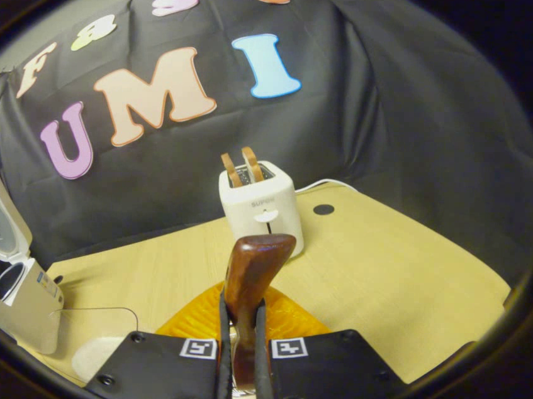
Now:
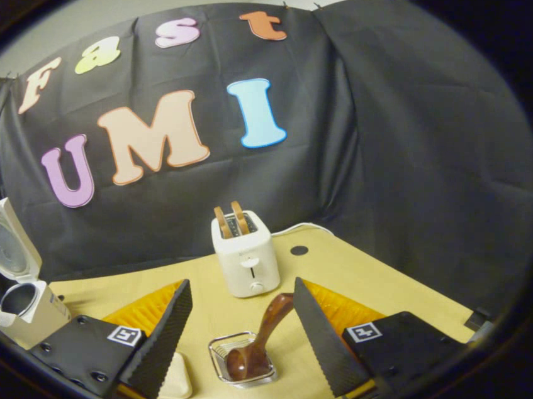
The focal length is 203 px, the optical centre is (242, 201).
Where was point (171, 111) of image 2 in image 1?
[172, 67]
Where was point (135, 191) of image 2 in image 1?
[136, 152]
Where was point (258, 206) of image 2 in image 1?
[274, 159]
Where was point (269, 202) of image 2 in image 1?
[286, 156]
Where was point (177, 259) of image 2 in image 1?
[185, 225]
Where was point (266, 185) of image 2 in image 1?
[282, 137]
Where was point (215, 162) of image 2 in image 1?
[223, 114]
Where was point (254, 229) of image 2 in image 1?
[270, 175]
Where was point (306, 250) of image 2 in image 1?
[331, 209]
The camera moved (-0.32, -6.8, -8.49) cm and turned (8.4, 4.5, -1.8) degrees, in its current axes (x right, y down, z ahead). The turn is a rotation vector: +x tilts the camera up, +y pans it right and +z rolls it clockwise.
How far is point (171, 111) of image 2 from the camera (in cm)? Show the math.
Match in image 1: (172, 67)
Lens distortion: too large to triangulate
Estimated depth ≈ 64.4 cm
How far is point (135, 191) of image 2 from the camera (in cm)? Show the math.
Match in image 1: (136, 152)
Lens distortion: too large to triangulate
Estimated depth ≈ 67.4 cm
